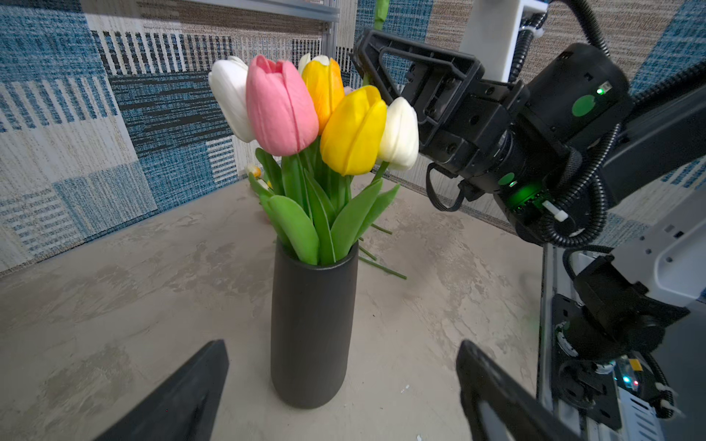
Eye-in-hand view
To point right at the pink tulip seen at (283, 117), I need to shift 1.0 inches left and 2.9 inches up.
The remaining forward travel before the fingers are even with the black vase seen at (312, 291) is 3.3 inches.
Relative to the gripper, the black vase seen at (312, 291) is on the left.
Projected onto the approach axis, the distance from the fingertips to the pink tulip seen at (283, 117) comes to 2.6 inches.
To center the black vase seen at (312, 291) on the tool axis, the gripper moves 0.7 inches left and 1.9 inches down.
